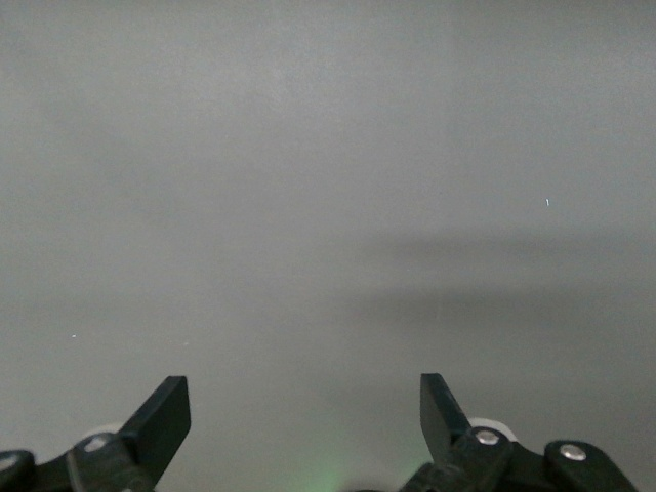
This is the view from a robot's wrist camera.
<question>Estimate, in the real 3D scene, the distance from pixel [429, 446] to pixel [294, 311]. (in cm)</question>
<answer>44.7</answer>
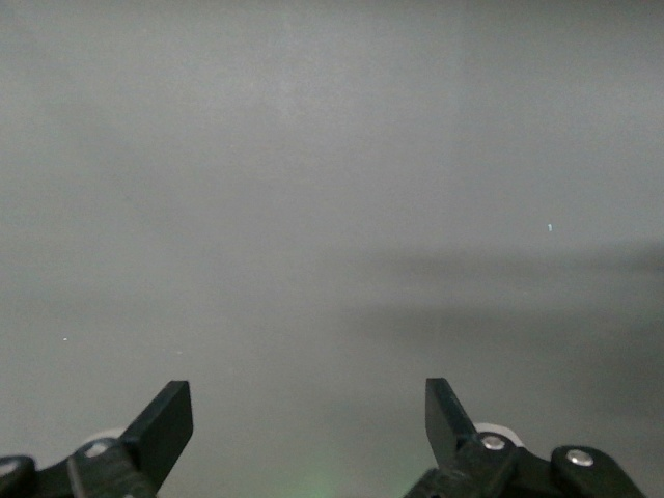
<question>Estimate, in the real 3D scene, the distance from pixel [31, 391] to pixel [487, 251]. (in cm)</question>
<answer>73.9</answer>
